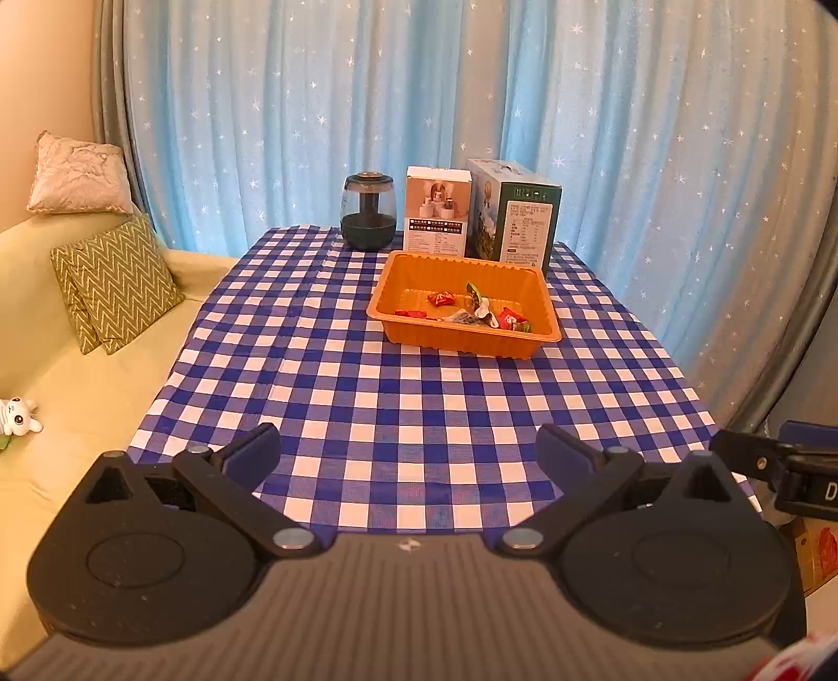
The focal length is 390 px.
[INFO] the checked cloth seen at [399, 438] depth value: 43.6 centimetres
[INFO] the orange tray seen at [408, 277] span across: 27.4 centimetres
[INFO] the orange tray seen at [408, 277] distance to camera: 69.9 centimetres
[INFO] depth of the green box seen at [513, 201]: 68.0 centimetres
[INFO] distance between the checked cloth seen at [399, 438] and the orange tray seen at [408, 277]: 34.2 centimetres
